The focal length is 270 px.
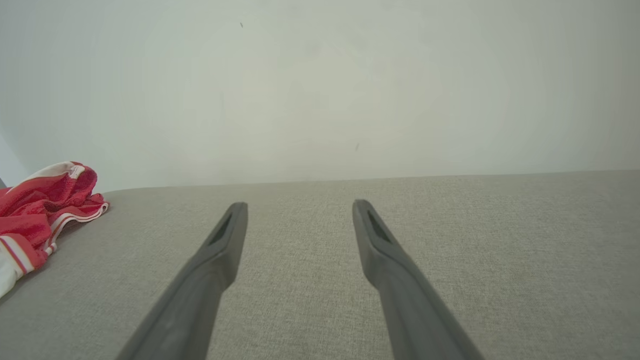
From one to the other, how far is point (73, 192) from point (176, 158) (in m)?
0.261

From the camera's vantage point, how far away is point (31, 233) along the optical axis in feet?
1.014

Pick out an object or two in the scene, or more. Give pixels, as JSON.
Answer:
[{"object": "garment", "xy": [20, 215]}]

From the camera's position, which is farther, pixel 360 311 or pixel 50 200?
pixel 50 200

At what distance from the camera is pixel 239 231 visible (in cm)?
9.3

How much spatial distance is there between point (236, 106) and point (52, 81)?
524 mm

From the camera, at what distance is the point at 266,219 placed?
311 mm

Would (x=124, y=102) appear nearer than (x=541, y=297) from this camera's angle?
No

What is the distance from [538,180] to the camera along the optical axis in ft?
1.021

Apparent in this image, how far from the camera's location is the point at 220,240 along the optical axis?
8.5 cm

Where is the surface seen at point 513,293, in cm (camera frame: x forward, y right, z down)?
(17.3, 13.3, 7.8)

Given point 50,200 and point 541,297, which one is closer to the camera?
point 541,297

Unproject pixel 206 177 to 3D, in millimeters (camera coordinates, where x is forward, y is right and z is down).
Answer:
(653, -281, -6)

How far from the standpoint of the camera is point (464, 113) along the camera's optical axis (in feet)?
1.539

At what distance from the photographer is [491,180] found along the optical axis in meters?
0.331

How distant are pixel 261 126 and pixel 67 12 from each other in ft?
1.648

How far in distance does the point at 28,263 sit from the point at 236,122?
40.5 centimetres

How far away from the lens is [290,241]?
0.263 metres
